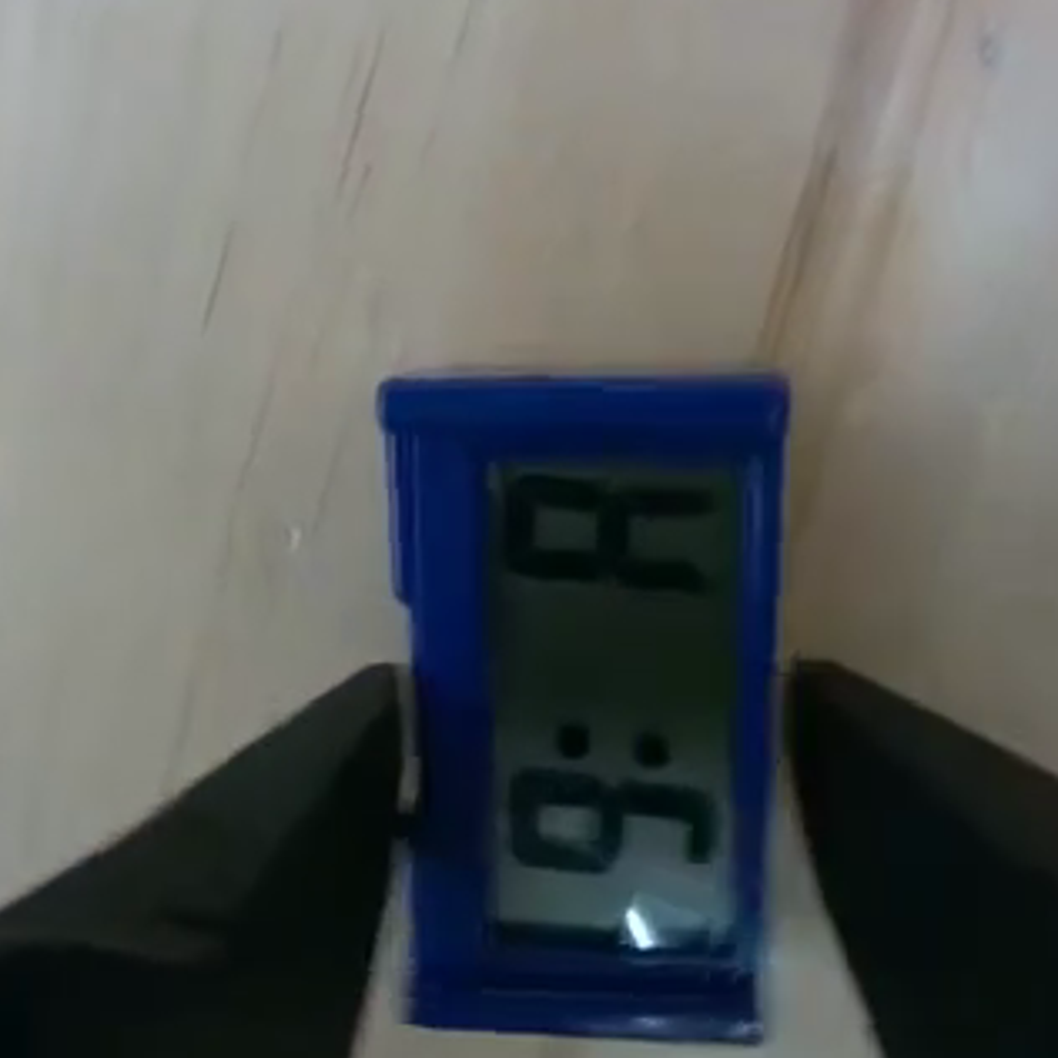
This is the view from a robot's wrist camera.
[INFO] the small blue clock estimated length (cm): 5.7
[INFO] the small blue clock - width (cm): 3.1
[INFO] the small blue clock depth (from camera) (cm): 9.3
